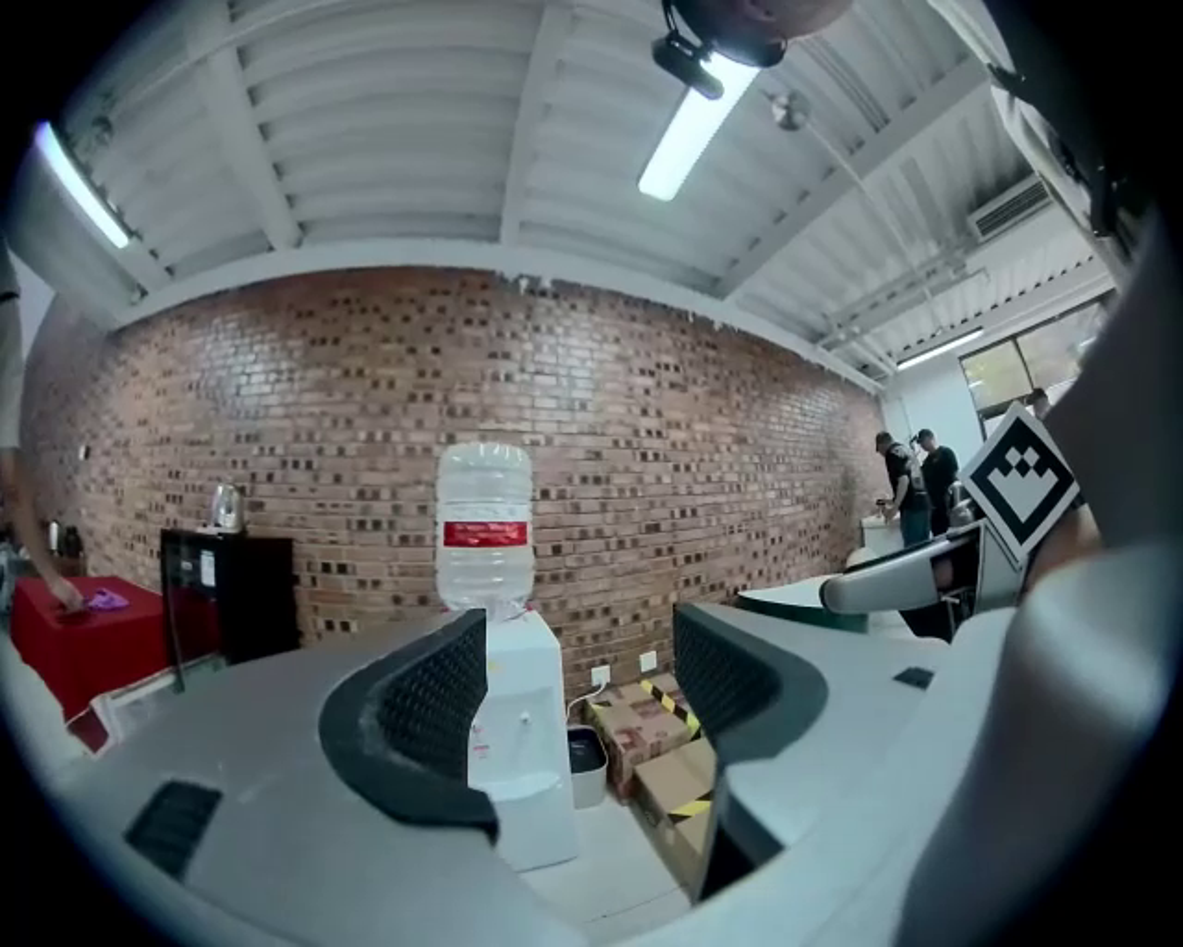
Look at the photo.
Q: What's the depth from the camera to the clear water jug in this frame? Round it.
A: 59 centimeters
